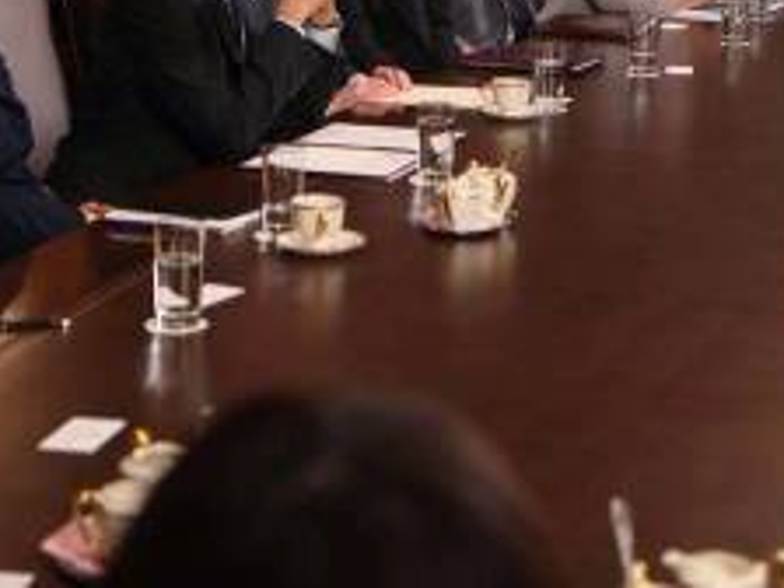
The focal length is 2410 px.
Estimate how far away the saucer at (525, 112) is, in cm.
423.4
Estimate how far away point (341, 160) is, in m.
3.71
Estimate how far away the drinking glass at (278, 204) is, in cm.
316.8
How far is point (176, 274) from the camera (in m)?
2.67
